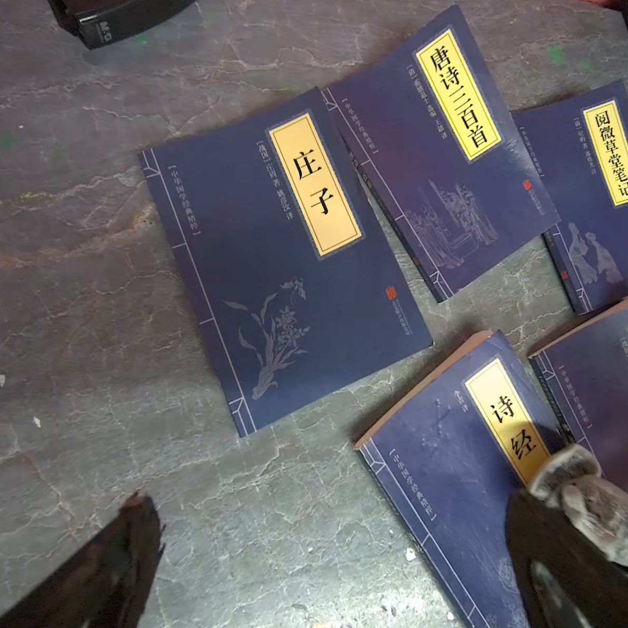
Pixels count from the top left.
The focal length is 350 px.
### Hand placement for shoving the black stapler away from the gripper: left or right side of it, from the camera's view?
right

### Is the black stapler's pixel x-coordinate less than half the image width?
yes

